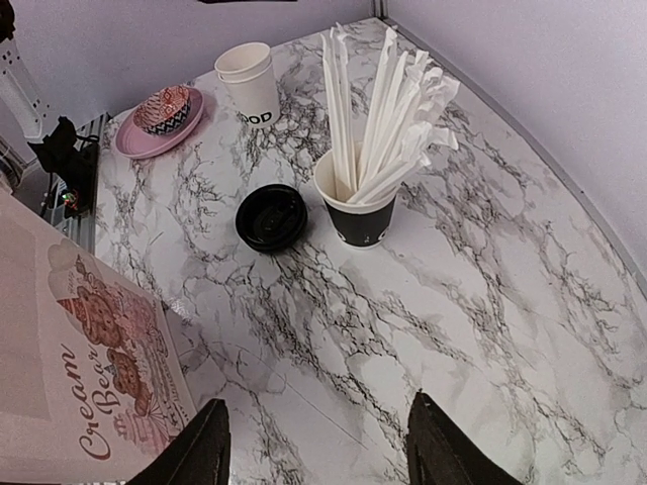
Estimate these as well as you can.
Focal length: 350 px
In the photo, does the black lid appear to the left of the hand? Yes.
